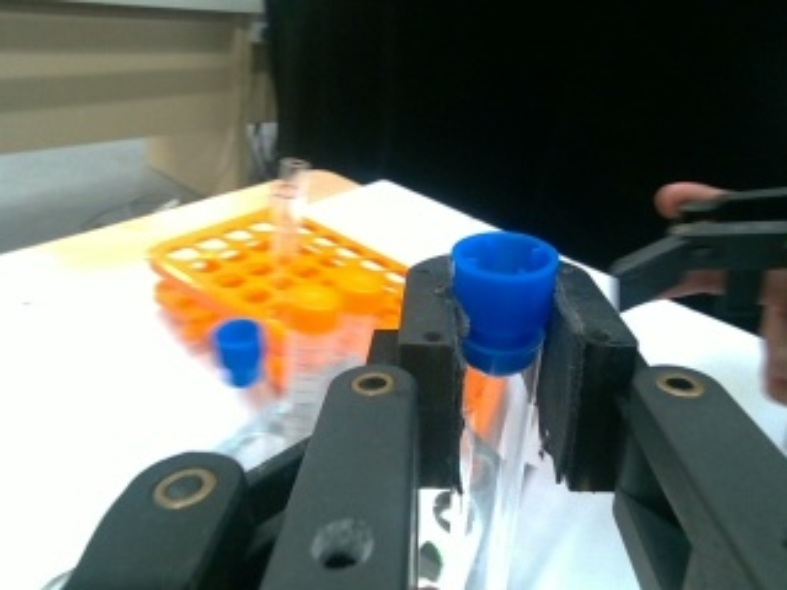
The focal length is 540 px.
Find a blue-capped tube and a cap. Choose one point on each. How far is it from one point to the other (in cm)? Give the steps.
Blue-capped tube: at (490, 446), depth ≈ 11.0 cm
Cap: at (507, 313), depth ≈ 9.5 cm
Difference in the image plane ≈ 2.8 cm
Depth difference = 11.0 − 9.5 = 1.5 cm
Distance = √(difference in the image plane² + depth difference²) = √(2.8² + 1.5²) = 3.2 cm
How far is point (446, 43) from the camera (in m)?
1.245
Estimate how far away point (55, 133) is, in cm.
136.8
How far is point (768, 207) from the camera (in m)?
0.245
